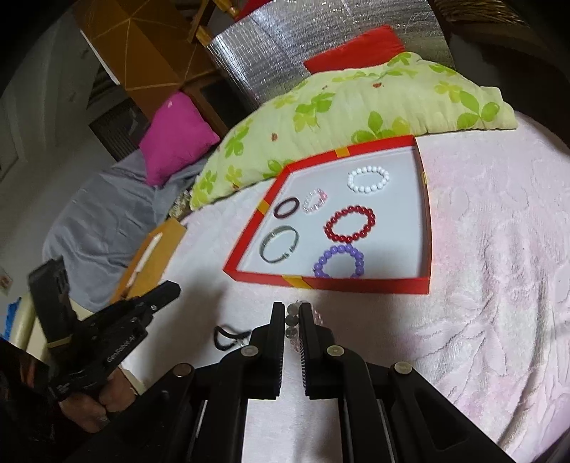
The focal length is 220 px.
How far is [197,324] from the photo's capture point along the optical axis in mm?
311

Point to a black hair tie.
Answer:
[228, 337]

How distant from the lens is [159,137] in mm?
744

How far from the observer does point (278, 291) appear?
0.270 m

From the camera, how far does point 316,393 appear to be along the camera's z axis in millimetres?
67

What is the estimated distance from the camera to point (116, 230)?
2.168ft

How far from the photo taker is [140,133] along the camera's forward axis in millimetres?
3093

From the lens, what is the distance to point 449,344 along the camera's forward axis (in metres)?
0.132

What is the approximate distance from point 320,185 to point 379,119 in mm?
177

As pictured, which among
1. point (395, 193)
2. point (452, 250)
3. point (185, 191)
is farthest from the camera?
point (185, 191)

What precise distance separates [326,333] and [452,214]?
220 mm

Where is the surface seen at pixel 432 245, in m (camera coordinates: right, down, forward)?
(0.152, -0.006, 0.195)

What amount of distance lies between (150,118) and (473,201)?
4.541 feet

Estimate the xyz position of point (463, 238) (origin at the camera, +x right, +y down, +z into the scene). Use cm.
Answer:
(18.6, -1.4, 17.9)

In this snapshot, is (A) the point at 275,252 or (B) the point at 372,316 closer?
(B) the point at 372,316

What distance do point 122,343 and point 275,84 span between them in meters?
1.098

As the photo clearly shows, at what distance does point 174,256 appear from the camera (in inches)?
21.16

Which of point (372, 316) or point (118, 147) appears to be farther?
point (118, 147)
